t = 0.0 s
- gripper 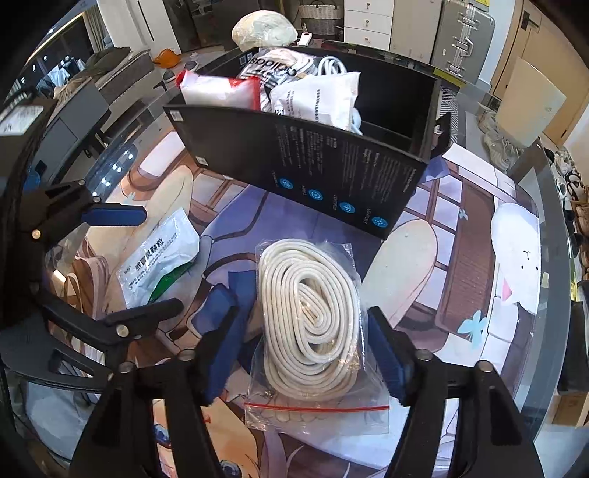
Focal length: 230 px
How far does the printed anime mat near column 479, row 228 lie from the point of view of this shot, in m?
Somewhere near 0.144 meters.
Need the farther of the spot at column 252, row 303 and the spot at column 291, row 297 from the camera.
The spot at column 252, row 303 sits farther back.
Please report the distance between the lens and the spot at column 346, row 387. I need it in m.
It's roughly 0.105 meters from the lens.
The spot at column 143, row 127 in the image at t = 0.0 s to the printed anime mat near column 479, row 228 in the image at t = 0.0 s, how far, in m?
About 0.499 meters.
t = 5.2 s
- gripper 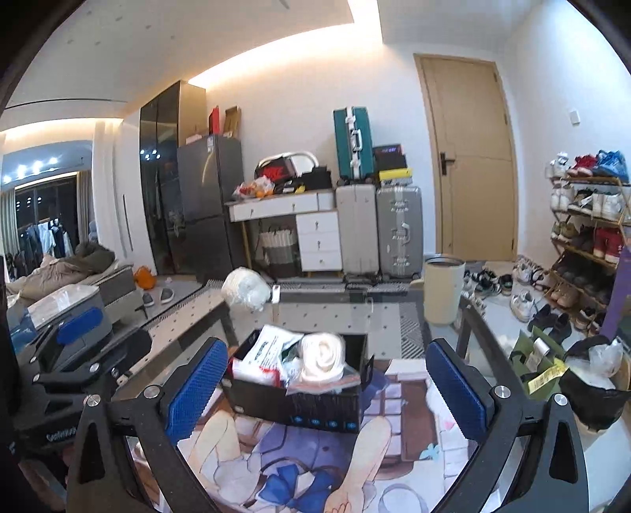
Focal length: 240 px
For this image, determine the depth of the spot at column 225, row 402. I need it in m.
Roughly 0.302 meters.
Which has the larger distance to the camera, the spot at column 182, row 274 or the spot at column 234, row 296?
That's the spot at column 182, row 274.
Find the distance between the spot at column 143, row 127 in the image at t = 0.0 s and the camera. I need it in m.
It's about 0.279 meters away.
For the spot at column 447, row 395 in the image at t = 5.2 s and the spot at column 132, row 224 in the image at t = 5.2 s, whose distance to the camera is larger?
The spot at column 132, row 224 in the image at t = 5.2 s.
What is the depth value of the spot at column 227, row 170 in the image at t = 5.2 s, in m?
Looks like 2.044 meters.
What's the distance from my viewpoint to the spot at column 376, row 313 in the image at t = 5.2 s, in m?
About 0.566 meters.
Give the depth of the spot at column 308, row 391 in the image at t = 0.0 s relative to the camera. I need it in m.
The camera is 0.105 meters from the spot at column 308, row 391 in the image at t = 0.0 s.
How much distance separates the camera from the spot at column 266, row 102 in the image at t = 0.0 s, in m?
Estimated at 0.141 meters.
